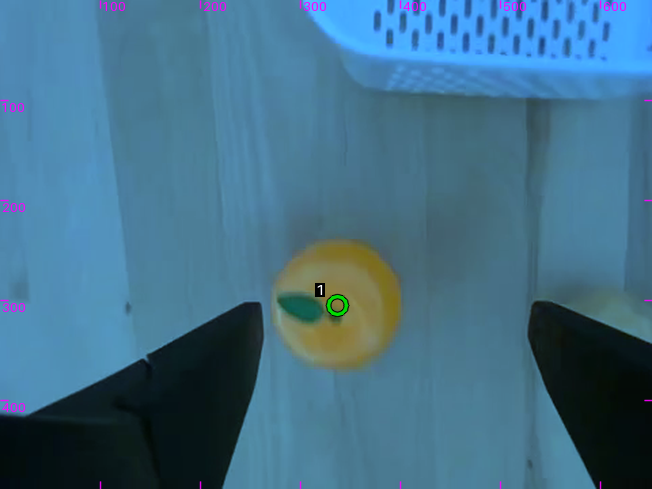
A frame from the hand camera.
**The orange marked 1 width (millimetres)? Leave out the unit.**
50

